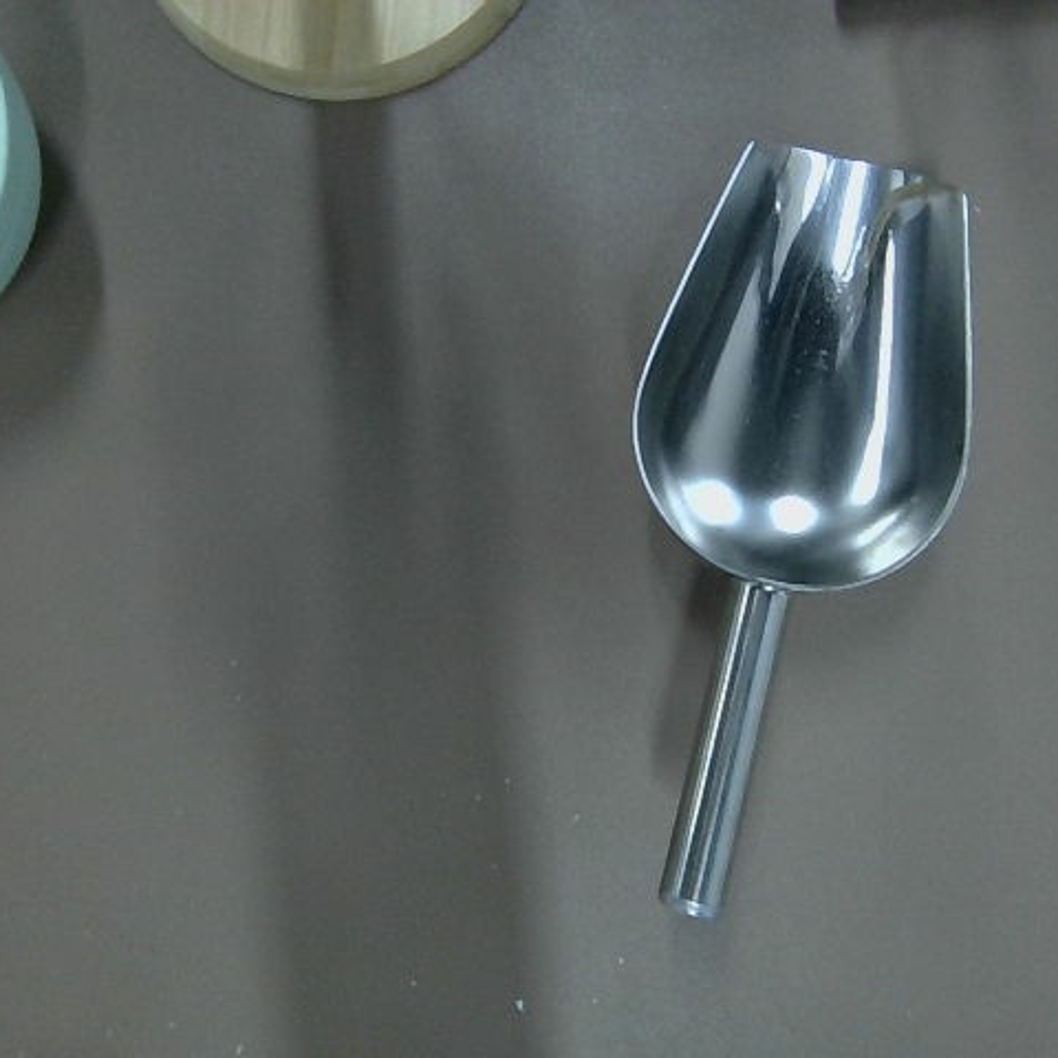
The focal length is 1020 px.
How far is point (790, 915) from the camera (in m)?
0.333
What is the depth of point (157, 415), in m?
0.347
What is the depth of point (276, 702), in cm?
34.4
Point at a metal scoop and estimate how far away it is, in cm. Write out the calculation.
Pixel: (803, 406)
Opposite edges: (673, 530), (937, 530)
Size in pixels = 937 - 673 = 264 px
Actual size ~ 7.5 cm
Depth = focal length * actual size / size in pixels = 1020 * 7.5 / 264 = 29.0 cm
